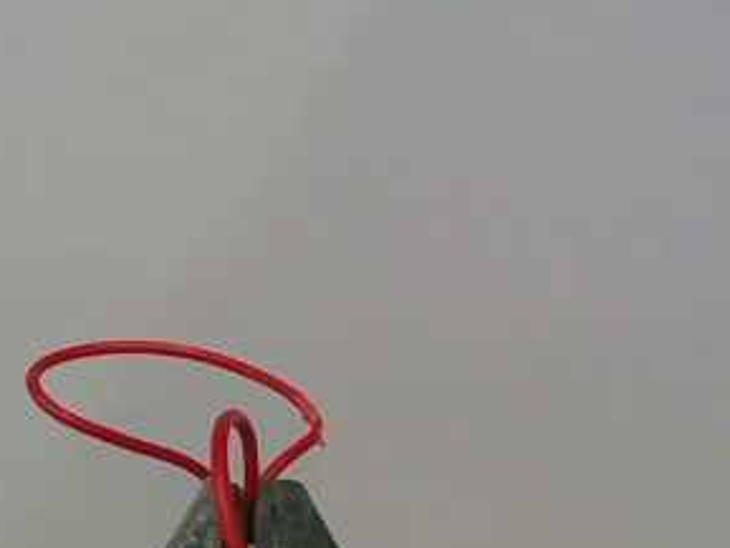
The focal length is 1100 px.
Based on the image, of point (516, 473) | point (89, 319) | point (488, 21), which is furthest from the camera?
point (516, 473)

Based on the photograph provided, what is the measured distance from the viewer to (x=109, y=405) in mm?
584

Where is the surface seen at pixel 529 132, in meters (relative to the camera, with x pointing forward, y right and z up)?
(0.545, 0.079, 0.068)

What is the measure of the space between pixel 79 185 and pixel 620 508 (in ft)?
1.135

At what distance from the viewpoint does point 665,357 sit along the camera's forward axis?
1.935 feet

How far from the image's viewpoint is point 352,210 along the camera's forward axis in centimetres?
55.4

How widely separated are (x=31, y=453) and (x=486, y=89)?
312 mm

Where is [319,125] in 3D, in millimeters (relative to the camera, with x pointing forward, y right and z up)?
(538, -23, 72)

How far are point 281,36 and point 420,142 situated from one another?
0.085m

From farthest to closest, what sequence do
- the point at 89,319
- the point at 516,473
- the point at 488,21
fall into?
1. the point at 516,473
2. the point at 89,319
3. the point at 488,21

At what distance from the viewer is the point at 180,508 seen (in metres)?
0.607

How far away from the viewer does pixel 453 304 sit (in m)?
0.574

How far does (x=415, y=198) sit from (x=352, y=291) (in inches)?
2.30

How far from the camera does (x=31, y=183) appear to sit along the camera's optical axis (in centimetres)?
54.0

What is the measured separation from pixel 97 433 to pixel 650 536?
31.8cm

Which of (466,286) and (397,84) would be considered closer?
(397,84)

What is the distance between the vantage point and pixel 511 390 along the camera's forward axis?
592 millimetres

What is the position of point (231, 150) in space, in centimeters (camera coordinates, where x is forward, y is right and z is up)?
(54.0, -6.7, 6.0)

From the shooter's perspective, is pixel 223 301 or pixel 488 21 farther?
pixel 223 301

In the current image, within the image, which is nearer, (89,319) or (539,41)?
(539,41)

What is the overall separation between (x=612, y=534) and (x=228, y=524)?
54.2 centimetres

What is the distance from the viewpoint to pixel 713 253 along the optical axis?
1.877ft

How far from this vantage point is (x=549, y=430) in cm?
60.1
